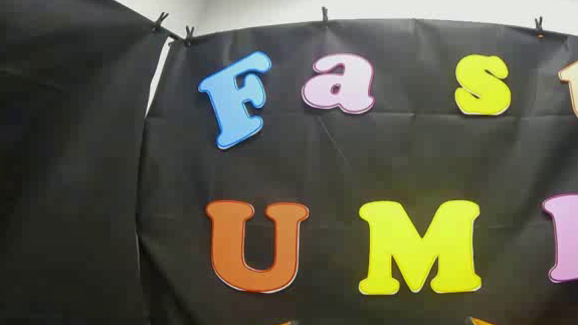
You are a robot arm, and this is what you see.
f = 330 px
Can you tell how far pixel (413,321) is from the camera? 71.3 centimeters
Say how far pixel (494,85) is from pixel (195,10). 175.4 centimeters
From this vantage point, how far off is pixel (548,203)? 64.1 centimeters
